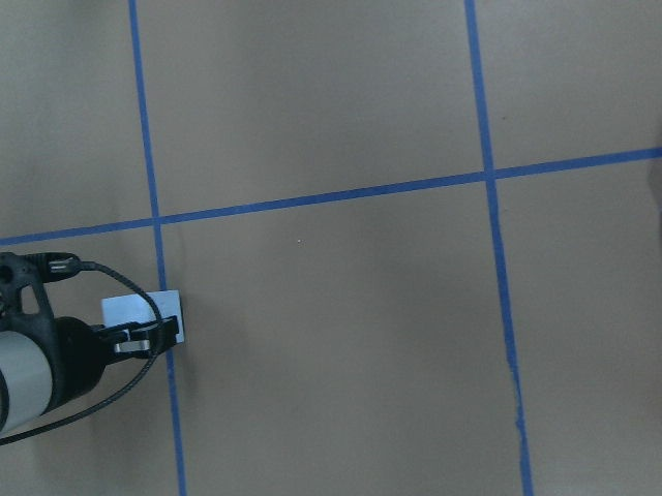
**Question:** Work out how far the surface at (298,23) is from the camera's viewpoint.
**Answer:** 21.3 in

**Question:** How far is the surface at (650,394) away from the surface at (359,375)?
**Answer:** 11.2 in

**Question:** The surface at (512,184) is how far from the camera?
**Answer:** 19.2 in

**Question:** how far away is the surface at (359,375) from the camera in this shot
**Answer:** 20.7 in

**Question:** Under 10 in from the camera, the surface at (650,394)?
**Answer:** No

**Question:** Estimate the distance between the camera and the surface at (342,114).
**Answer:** 20.9 in

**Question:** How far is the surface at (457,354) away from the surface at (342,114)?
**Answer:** 11.4 in

